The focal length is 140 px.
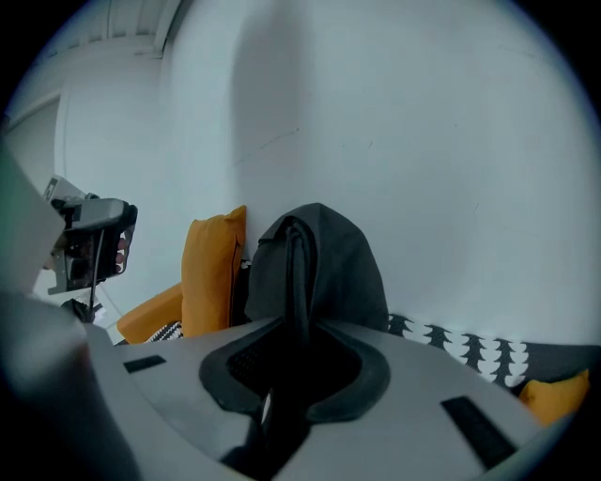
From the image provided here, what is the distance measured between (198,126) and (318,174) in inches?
20.96

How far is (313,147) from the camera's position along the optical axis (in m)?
0.184

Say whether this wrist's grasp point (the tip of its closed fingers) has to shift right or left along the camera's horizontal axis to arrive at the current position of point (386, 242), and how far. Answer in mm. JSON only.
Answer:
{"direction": "right", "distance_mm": 119}

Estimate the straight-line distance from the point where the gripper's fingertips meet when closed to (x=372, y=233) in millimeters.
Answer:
140

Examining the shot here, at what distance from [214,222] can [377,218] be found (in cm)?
39.6

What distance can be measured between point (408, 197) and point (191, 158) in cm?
74.3

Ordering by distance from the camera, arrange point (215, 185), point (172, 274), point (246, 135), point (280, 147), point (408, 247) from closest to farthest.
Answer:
point (408, 247) → point (280, 147) → point (246, 135) → point (215, 185) → point (172, 274)

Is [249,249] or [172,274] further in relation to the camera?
[172,274]

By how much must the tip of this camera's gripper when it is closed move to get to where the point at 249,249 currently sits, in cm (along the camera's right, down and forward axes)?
(-14.1, -2.7, 28.4)

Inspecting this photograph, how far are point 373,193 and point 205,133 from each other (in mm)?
539

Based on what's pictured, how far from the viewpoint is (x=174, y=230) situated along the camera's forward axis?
80.2cm

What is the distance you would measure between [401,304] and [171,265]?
1.418 metres

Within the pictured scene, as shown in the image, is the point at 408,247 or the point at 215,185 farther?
the point at 215,185

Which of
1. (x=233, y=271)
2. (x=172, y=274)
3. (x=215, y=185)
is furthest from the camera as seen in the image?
(x=172, y=274)

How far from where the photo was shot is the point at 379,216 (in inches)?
6.47

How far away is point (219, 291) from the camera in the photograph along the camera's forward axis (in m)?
0.329

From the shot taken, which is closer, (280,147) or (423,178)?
(423,178)

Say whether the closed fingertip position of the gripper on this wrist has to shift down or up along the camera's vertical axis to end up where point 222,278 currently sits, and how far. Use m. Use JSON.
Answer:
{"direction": "down", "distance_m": 0.046}

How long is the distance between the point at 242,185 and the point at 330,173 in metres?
0.234

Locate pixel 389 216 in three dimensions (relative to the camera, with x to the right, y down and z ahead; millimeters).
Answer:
(108, -29, 157)

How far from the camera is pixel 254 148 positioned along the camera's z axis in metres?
0.257

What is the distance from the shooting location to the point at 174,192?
691 mm

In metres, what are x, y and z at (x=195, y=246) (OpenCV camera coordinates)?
(-0.334, 0.019, 0.389)

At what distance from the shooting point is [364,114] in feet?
0.409

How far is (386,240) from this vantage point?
0.169 m

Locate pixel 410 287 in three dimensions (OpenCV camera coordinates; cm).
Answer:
(15.4, 6.7, 16.5)

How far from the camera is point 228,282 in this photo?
33.8cm
